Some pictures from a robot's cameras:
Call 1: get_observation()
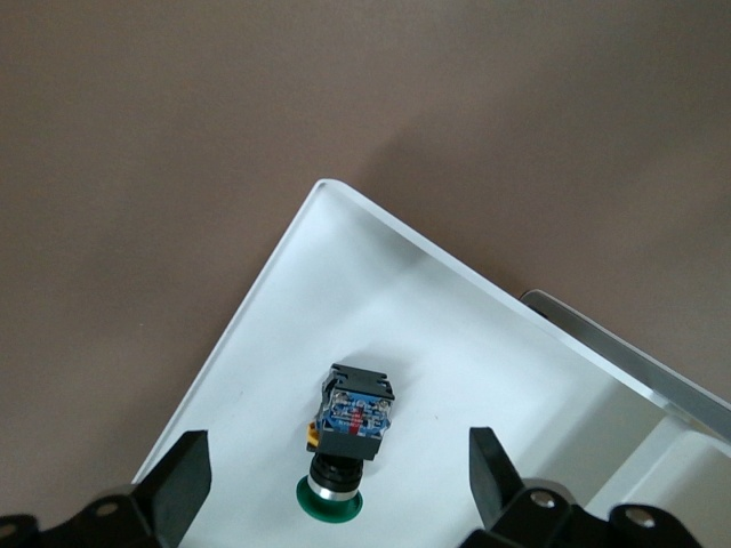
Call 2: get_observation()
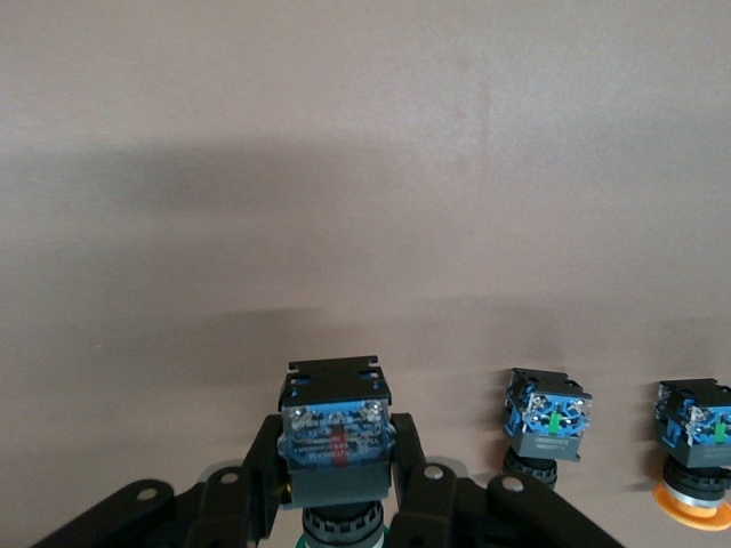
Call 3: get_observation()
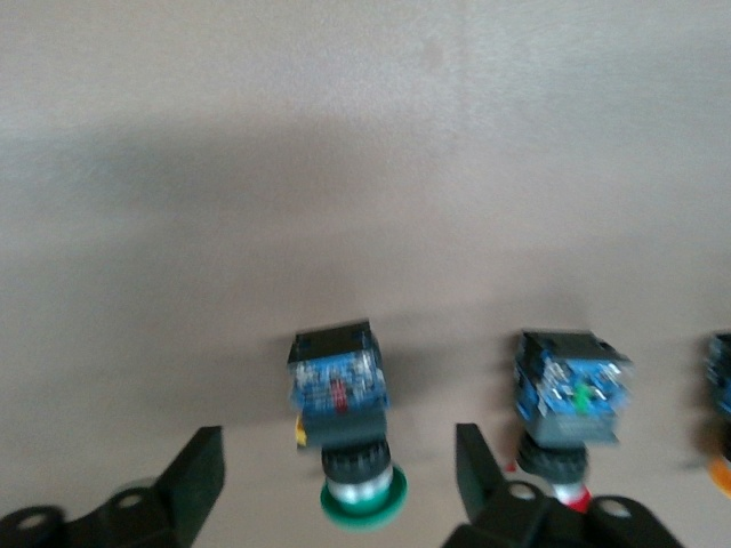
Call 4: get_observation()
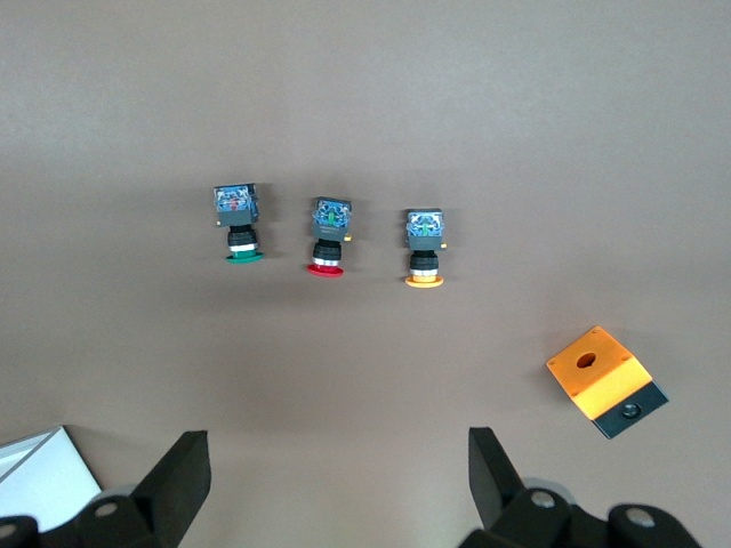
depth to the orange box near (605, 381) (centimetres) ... 42.5
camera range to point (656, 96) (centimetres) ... 41.6
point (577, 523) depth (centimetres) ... 10.1
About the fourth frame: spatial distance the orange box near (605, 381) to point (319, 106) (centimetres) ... 38.5
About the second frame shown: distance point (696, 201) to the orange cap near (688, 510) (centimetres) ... 17.6
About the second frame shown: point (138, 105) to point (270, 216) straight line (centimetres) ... 7.7
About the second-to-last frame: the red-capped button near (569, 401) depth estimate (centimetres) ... 17.4
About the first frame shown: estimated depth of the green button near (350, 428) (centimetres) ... 23.1
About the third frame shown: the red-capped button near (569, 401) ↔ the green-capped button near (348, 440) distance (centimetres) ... 8.8
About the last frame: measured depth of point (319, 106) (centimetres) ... 42.8
